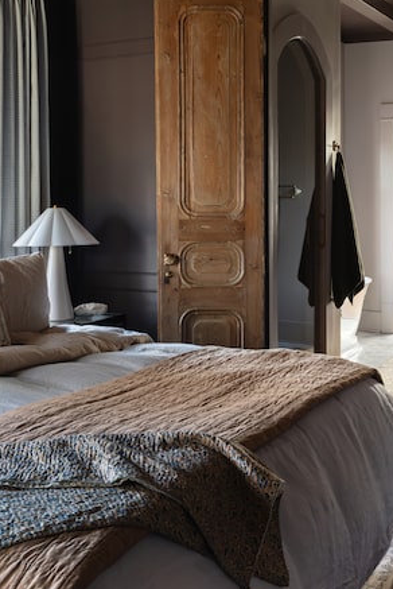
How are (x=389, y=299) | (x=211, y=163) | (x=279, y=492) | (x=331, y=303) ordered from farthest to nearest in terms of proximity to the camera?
(x=389, y=299) → (x=331, y=303) → (x=211, y=163) → (x=279, y=492)

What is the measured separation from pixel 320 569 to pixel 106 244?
332cm

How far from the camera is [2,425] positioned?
2.22 meters

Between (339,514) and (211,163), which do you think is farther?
(211,163)

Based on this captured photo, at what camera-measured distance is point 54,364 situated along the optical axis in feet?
10.0

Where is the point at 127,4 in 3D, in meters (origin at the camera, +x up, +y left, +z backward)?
(1.63, 0.39, -5.00)

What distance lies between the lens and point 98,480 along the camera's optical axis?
1804 millimetres

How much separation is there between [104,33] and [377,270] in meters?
4.37

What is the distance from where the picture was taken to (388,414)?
2867 millimetres

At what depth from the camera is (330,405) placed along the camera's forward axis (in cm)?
262

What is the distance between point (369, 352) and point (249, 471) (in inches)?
228

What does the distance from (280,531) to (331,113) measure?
14.1ft

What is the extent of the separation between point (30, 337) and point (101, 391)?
0.92m

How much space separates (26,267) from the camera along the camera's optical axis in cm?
366

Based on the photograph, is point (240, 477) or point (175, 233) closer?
point (240, 477)

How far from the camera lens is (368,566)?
2.46 metres

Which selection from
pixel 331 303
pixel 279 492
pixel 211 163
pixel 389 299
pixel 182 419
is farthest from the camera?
pixel 389 299

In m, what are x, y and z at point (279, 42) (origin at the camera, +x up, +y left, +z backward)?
(1.40, -0.46, -4.92)

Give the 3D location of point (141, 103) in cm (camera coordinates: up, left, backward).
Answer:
(108, 31, -504)

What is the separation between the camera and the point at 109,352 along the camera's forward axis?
334 cm

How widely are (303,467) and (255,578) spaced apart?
476 millimetres

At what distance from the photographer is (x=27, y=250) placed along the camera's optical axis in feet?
15.8

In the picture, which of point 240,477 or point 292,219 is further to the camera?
point 292,219
